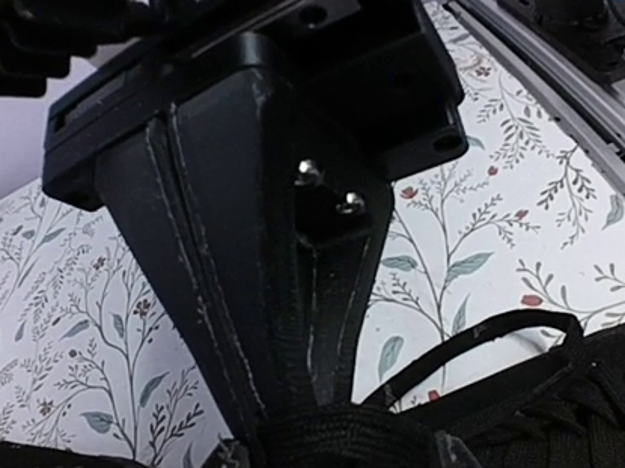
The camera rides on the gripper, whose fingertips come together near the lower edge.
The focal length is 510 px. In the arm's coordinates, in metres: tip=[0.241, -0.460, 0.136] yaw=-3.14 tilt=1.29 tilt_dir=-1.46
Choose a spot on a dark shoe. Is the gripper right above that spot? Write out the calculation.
Dark shoe: pixel (609, 434)
Where the gripper would land: (340, 461)
Gap right in the image ≈ 0.066 m
Gap up in the image ≈ 0.020 m
Image right, in the arm's axes = (cos(yaw), sin(yaw)) = (cos(-3.14), sin(-3.14)) = (-1.000, -0.002)
Image up, in the arm's axes = (-sin(yaw), cos(yaw)) = (0.002, -1.000)
Move = gap right · image right + gap up · image up = 0.066 · (-1.000, -0.002) + 0.020 · (0.002, -1.000) = (-0.066, -0.020) m
Target = tip + move = (0.241, -0.460) + (-0.066, -0.020) = (0.175, -0.480) m
Length of the move = √((-0.066)² + (-0.020)²) = 0.069 m
Lined up (within 0.02 m)? 0.069 ≥ 0.02, so no
